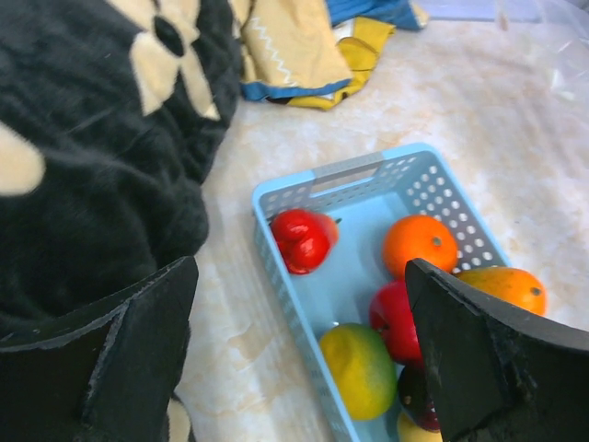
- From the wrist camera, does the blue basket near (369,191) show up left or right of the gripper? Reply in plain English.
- Relative to the end effector, the blue basket near (369,191) falls on the right.
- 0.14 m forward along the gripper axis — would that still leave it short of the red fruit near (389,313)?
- No.
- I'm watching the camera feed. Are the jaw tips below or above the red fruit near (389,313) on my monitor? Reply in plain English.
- The jaw tips appear above the red fruit near (389,313) in the picture.
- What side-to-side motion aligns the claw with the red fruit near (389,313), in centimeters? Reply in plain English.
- The side-to-side move that centers the gripper on the red fruit near (389,313) is 7.7 cm right.
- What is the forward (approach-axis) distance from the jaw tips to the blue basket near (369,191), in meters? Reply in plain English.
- The along-axis distance from the fingertips to the blue basket near (369,191) works out to 0.210 m.
